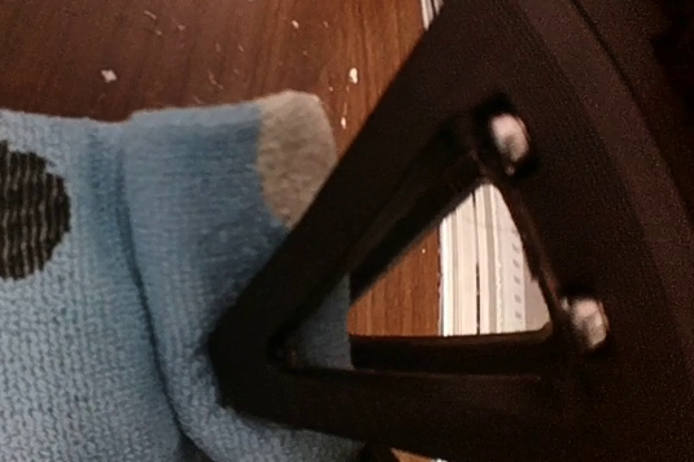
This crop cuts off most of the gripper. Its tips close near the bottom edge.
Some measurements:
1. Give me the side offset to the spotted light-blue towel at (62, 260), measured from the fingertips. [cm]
Roughly 4.1 centimeters left.
